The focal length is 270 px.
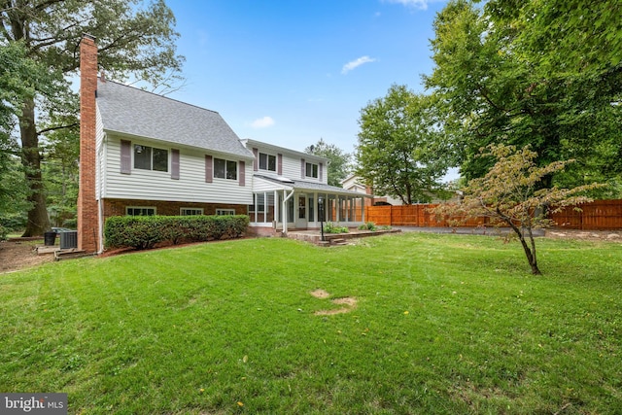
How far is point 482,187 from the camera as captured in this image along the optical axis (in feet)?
22.7

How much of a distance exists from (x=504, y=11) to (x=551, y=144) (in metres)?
11.4

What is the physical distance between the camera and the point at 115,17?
15977mm

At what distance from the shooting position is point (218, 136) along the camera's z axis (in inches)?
591

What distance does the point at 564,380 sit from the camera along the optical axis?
2.53 m

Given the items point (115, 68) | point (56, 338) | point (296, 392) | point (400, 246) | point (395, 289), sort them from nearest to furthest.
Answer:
point (296, 392), point (56, 338), point (395, 289), point (400, 246), point (115, 68)

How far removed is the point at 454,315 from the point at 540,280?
3231 millimetres

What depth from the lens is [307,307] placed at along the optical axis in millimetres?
4273

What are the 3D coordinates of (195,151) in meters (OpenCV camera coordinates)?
(-5.66, -2.77, 13.16)

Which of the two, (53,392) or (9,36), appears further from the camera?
(9,36)

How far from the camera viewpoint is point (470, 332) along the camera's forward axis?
342cm

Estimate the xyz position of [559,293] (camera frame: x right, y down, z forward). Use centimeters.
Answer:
(441, 154, 476)

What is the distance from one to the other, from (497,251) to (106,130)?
589 inches

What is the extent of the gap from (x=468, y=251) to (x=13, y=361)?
11.0m

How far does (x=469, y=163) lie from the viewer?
1462cm

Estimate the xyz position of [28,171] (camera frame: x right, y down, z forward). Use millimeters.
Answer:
(-15011, -1912, 14250)

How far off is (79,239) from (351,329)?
1308 centimetres

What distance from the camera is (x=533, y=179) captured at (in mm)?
6148

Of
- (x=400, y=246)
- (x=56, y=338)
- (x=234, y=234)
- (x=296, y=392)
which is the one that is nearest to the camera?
(x=296, y=392)

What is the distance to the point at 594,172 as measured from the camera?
1605cm

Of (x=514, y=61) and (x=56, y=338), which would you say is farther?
(x=514, y=61)

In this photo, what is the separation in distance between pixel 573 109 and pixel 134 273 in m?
15.4

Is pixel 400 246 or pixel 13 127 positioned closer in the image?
pixel 400 246
